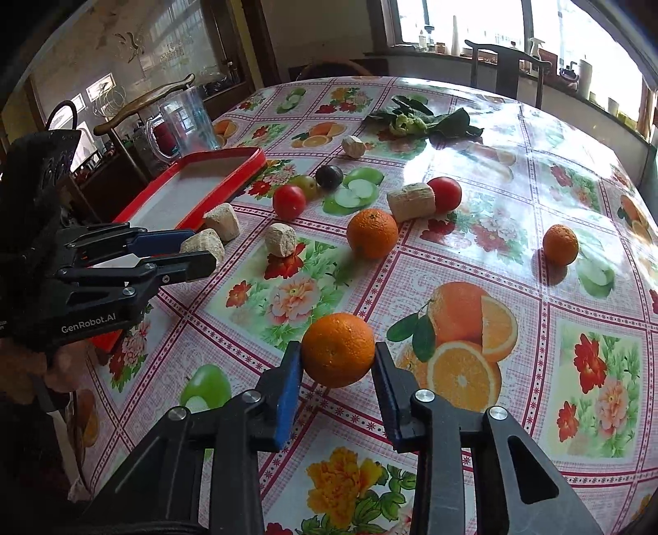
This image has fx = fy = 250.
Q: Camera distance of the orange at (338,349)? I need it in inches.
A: Approx. 4.0 in
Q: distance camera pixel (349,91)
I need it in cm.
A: Approx. 37.8 cm
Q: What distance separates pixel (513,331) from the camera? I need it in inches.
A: Approx. 5.2 in
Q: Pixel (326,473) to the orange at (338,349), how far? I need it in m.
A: Approx. 0.072 m
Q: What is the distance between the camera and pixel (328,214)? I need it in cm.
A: Approx. 22.3 cm
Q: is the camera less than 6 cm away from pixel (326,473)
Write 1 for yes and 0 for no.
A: 0
